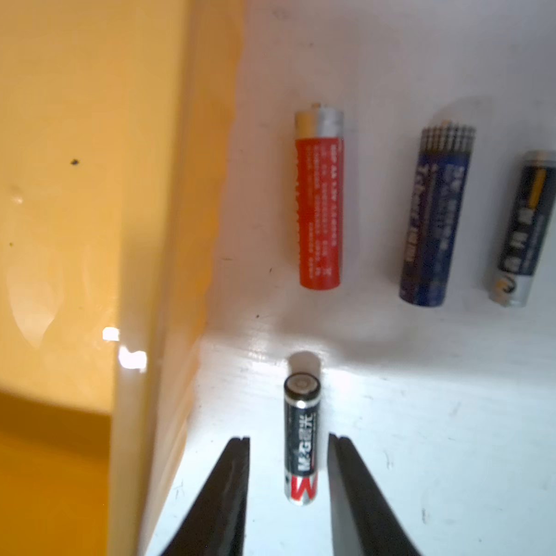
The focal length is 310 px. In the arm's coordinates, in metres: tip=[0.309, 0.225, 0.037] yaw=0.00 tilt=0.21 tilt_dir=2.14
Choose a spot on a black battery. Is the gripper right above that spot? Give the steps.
Black battery: pixel (301, 443)
Where the gripper would land: (289, 420)
Offset right in the picture ~ 0.004 m
Offset up in the picture ~ -0.008 m
Picture right, in the arm's axes = (cos(yaw), sin(yaw)) = (cos(0.00), sin(0.00)) = (1.000, 0.000)
Picture up, in the arm's axes = (-sin(yaw), cos(yaw)) = (0.000, 1.000)
Move = offset right * picture right + offset up * picture up = 0.004 * (1.000, 0.000) + (-0.008) * (0.000, 1.000) = (0.004, -0.008) m
Goal = tip + move = (0.309, 0.225) + (0.004, -0.008) = (0.313, 0.217) m
Length of the move = sqrt(0.004**2 + (-0.008)**2) = 0.009 m
Lined up (within 0.02 m)? 0.009 < 0.02, so yes
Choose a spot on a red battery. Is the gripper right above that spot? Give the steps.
Red battery: pixel (318, 212)
Where the gripper would land: (289, 420)
Offset right in the picture ~ 0.007 m
Offset up in the picture ~ 0.067 m
Picture right, in the arm's axes = (cos(yaw), sin(yaw)) = (cos(0.00), sin(0.00)) = (1.000, 0.000)
Picture up, in the arm's axes = (-sin(yaw), cos(yaw)) = (0.000, 1.000)
Move = offset right * picture right + offset up * picture up = 0.007 * (1.000, 0.000) + 0.067 * (0.000, 1.000) = (0.007, 0.067) m
Goal = tip + move = (0.309, 0.225) + (0.007, 0.067) = (0.316, 0.292) m
Length of the move = sqrt(0.007**2 + 0.067**2) = 0.067 m
Lined up (within 0.02 m)? 0.067 >= 0.02, so no
